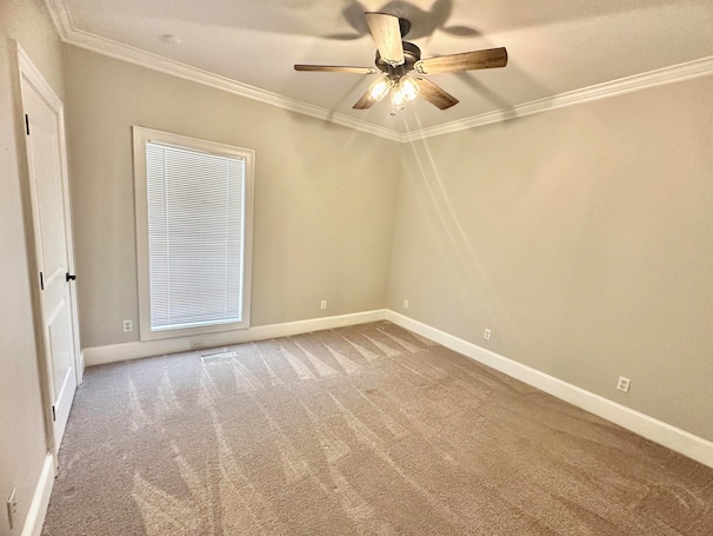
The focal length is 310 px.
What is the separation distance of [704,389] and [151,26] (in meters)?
4.63

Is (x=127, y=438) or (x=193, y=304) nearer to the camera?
(x=127, y=438)

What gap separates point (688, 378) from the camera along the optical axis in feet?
7.30

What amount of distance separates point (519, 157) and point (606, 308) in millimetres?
1618

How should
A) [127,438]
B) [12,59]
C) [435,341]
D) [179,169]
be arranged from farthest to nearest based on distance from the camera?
[435,341] → [179,169] → [127,438] → [12,59]

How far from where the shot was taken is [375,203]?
4.32 metres

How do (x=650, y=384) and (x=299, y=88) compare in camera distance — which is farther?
(x=299, y=88)

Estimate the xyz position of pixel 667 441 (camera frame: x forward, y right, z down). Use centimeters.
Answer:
(231, 232, 129)

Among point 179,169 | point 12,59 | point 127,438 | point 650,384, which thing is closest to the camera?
point 12,59

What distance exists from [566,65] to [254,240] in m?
3.13

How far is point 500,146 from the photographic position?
10.9 ft

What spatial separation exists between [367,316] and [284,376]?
1.91 meters

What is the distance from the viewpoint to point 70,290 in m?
2.38

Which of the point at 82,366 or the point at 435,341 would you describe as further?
the point at 435,341

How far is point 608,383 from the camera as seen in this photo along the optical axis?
260 centimetres

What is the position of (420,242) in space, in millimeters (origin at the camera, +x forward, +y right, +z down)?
(4197, 861, -347)

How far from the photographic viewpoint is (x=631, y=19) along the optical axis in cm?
177

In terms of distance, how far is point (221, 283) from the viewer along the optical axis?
3.34 metres

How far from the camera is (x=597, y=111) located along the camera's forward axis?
2625 millimetres

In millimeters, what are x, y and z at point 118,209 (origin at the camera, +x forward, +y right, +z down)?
(2713, -2074, -510)

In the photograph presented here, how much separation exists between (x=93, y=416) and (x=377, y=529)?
6.75 ft

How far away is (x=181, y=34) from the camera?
227cm

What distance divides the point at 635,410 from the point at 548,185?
201 cm
